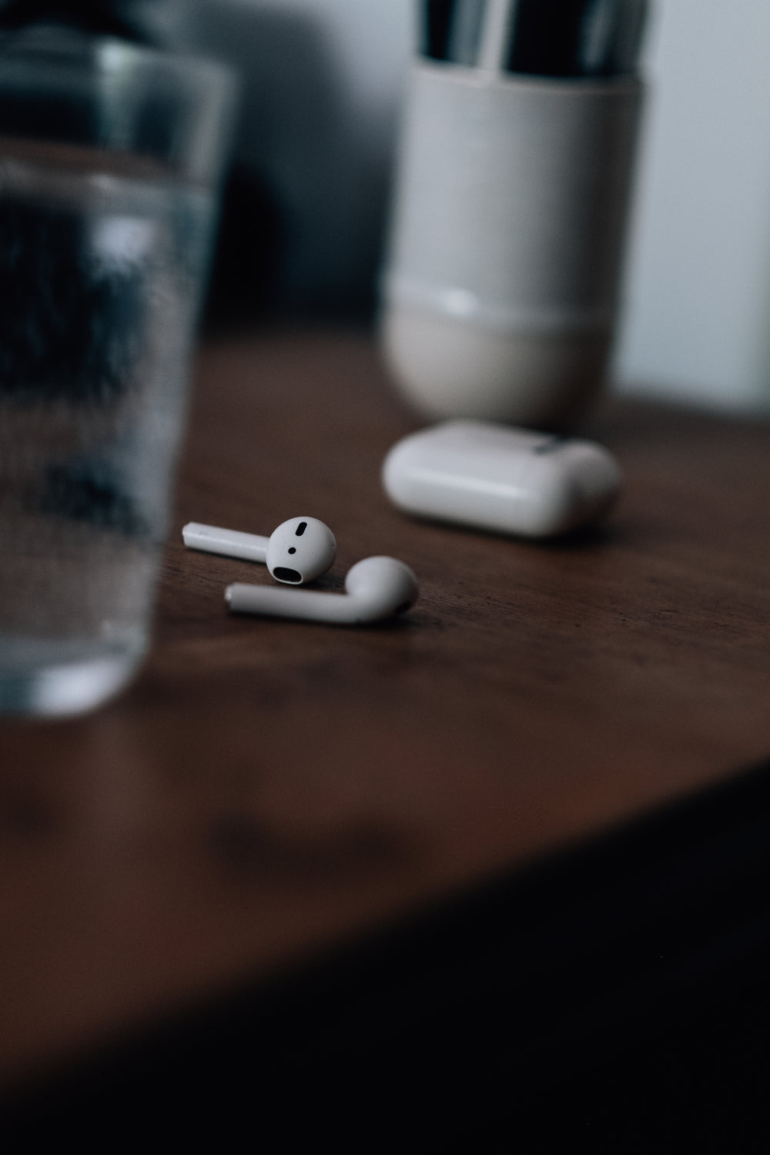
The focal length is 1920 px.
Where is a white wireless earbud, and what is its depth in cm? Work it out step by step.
Location: (346, 607)
Endpoints: (230, 607), (416, 587)
Size in pixels = sqrt((416 - 230)**2 + (607 - 587)**2) = 187 px
Real size ~ 3.7 cm
Depth = focal length * real size / size in pixels = 1920 * 3.7 / 187 = 38.0 cm
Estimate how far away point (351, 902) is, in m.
0.29
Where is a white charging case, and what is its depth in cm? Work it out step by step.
Location: (500, 478)
Endpoints: (383, 469), (617, 487)
Size in pixels = sqrt((617 - 383)**2 + (487 - 469)**2) = 235 px
Real size ~ 5.6 cm
Depth = focal length * real size / size in pixels = 1920 * 5.6 / 235 = 45.8 cm
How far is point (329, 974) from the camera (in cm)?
28.1
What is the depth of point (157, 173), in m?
0.32
